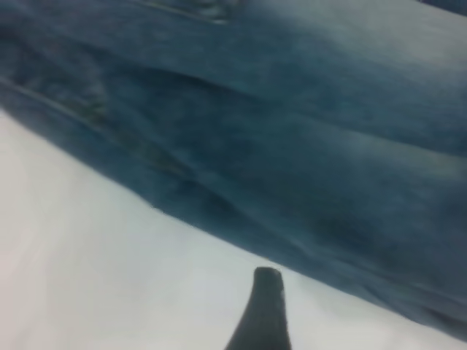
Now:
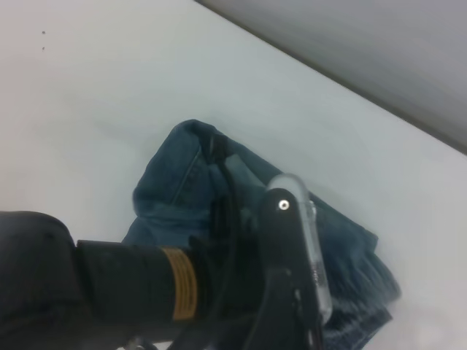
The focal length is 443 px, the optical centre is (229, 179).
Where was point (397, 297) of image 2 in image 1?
out of view
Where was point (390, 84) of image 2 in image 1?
out of view
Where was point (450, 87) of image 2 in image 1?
out of view
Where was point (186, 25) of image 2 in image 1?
out of view
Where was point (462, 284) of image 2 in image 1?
out of view
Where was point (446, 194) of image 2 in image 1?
out of view
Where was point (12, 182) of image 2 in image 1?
out of view
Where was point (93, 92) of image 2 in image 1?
out of view
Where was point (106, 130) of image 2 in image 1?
out of view
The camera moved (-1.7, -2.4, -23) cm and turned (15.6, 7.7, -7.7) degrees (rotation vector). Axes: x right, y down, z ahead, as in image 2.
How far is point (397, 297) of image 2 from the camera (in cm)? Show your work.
In image 1: out of view, so can't triangulate
Estimated depth: about 46.3 cm
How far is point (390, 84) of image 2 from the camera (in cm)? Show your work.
In image 1: out of view, so can't triangulate
Estimated depth: about 55.3 cm
